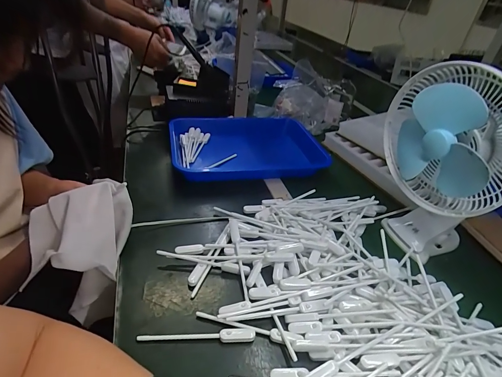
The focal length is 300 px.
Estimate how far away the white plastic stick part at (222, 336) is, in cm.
37.2
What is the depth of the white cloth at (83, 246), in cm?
43.8
